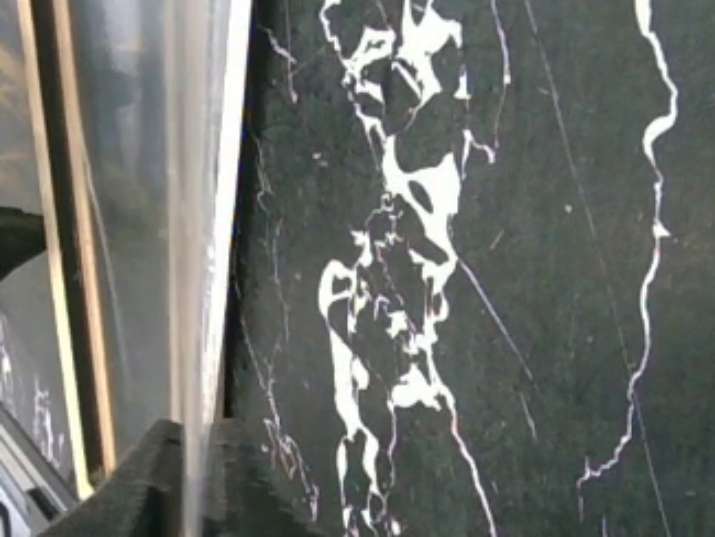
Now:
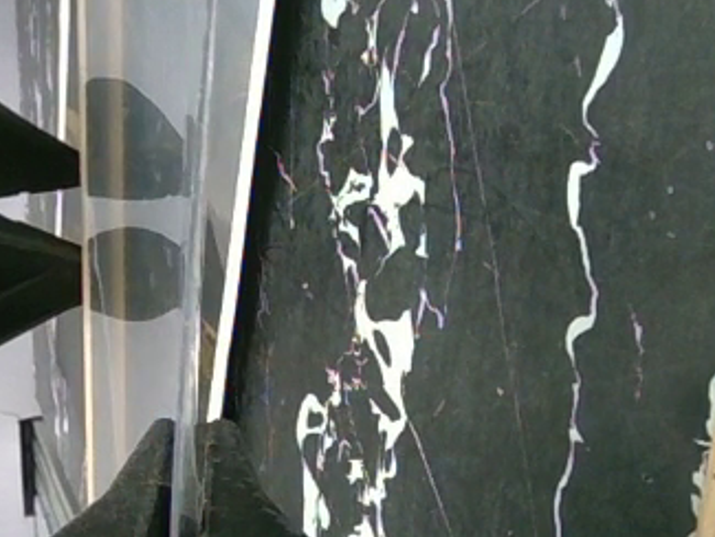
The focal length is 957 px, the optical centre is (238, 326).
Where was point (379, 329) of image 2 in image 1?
[415, 179]
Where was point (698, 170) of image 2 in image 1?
out of view
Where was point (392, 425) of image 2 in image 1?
[439, 269]
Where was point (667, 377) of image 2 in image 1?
out of view
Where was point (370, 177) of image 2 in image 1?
[392, 31]
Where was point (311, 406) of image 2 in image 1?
[335, 272]
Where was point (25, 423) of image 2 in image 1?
out of view
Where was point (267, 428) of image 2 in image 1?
[280, 307]
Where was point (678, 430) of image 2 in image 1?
out of view
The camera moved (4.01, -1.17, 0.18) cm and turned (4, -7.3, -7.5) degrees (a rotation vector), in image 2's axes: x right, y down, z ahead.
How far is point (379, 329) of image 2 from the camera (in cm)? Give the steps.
Match in image 1: (415, 179)
Lens distortion: small
Corrected for the turn = (415, 179) rotated by (-4, 7.3, 7.5) degrees = (557, 276)
Shift in x = 557 - 379 = 178 px
Pixels from centre = 557 - 238 = 319 px
Depth = (focal length · move right - pixels from centre · move ahead) / shift = (957 · 4.01 - 319 · 0.18) / 178 = (3837.57 - 57.42) / 178 = 3780.15 / 178 = 21.2 cm
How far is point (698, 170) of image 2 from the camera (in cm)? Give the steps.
Match in image 1: out of view, so can't triangulate
Depth ≈ 12.5 cm
